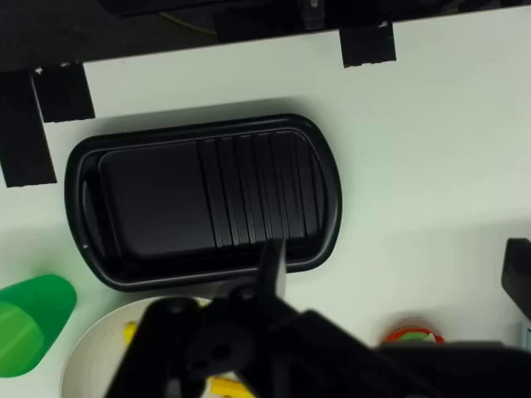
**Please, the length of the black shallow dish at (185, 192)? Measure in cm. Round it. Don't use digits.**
Twenty-six centimetres

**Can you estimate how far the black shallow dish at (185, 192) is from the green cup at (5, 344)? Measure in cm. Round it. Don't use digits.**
Twenty-two centimetres

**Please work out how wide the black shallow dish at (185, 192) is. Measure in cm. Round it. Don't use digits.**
Fifteen centimetres

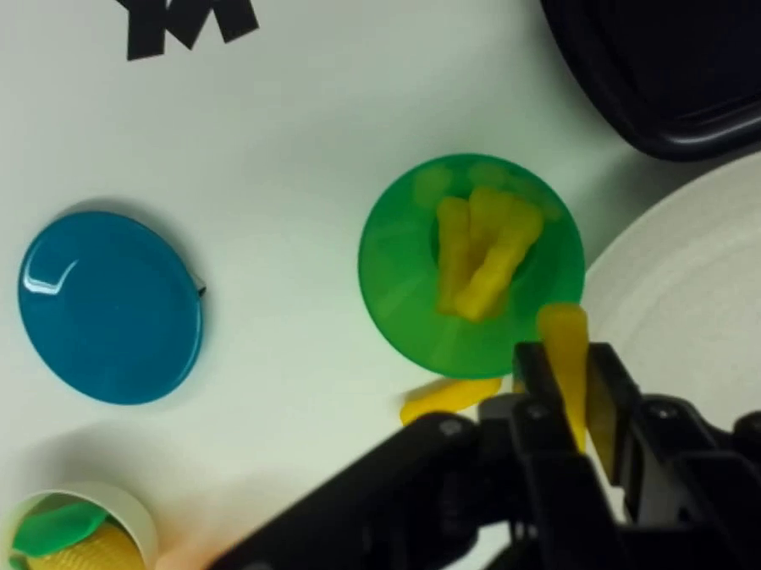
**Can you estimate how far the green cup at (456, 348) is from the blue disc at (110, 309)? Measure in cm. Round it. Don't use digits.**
Nineteen centimetres

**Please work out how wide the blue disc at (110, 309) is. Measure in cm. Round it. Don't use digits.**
Ten centimetres

